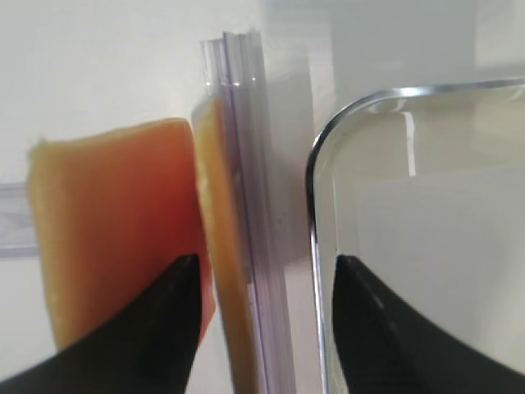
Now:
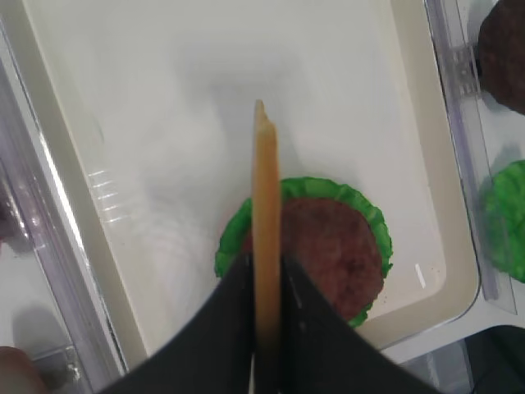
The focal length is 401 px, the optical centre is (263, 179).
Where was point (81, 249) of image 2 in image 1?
out of view
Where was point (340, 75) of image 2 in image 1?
out of view
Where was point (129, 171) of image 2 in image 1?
out of view
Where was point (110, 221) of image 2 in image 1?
out of view
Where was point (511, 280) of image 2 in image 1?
out of view
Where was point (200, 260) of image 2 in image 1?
out of view
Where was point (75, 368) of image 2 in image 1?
out of view
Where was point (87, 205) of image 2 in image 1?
out of view
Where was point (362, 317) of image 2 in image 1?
out of view
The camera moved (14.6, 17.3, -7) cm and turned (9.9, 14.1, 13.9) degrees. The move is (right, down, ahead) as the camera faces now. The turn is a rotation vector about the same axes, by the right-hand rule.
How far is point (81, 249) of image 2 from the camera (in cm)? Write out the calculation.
In image 1: out of view, so can't triangulate
Depth ≈ 25.9 cm
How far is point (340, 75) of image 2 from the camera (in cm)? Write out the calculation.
In image 1: out of view, so can't triangulate
Depth ≈ 28.1 cm
